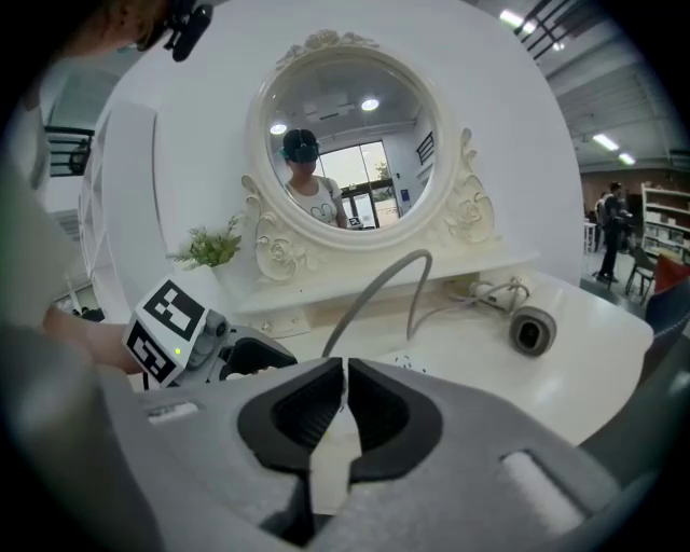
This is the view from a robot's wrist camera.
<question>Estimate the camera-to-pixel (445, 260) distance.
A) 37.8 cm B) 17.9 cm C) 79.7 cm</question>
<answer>A</answer>
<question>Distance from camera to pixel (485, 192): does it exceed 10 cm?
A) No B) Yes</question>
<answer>B</answer>
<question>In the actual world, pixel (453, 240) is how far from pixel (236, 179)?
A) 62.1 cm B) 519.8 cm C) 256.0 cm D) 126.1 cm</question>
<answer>A</answer>
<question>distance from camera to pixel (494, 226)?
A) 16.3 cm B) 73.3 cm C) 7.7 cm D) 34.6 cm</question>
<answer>D</answer>
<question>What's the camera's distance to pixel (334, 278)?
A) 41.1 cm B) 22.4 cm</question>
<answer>A</answer>
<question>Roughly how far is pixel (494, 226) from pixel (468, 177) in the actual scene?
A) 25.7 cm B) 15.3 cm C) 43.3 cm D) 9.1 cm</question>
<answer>B</answer>
